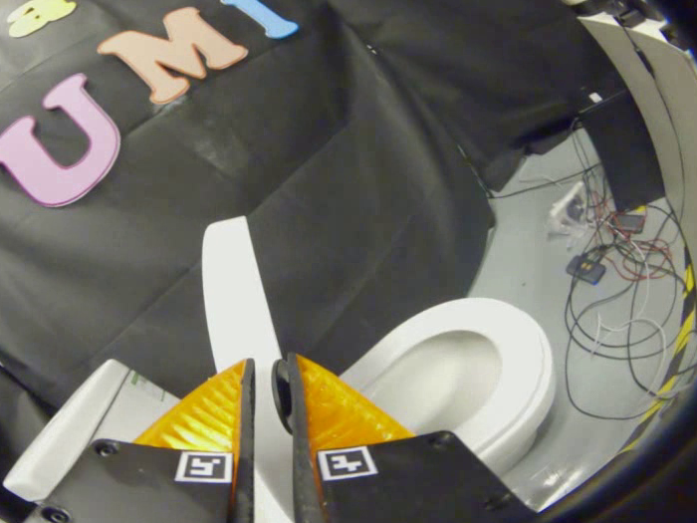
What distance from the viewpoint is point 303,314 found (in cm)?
76.2

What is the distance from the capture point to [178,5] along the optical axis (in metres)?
0.569

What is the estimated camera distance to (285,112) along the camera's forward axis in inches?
30.02

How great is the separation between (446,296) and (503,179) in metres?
0.661

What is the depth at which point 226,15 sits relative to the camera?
0.660 m

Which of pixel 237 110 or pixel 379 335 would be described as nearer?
pixel 237 110

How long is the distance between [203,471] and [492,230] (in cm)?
131.7

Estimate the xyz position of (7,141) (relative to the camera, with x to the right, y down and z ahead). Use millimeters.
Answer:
(-737, -298, 369)

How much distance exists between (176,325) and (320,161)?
22.88 inches

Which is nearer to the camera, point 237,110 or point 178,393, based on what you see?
point 178,393

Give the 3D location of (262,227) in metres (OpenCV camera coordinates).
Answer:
(-0.194, -0.088, 0.720)

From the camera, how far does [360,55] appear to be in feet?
3.128

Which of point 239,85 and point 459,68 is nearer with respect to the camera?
point 239,85

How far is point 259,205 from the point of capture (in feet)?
2.358

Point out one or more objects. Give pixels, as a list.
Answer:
- smooth upright lid (234,293)

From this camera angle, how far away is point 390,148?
3.171ft

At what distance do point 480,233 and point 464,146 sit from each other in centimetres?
41.0

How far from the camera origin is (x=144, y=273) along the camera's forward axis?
57.3 cm
